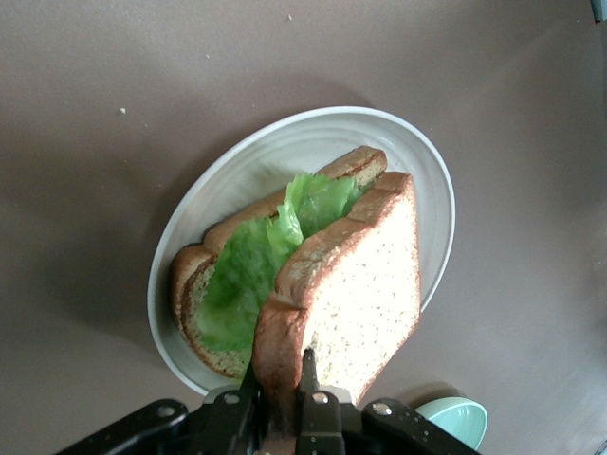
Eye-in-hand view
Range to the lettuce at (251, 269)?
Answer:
roughly 18.0 cm
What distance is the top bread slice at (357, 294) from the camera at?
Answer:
roughly 17.0 cm
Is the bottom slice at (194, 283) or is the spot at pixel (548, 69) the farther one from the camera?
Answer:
the spot at pixel (548, 69)
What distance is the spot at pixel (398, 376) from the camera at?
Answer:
roughly 36.2 cm
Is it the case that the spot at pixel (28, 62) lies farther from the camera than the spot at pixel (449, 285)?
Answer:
no
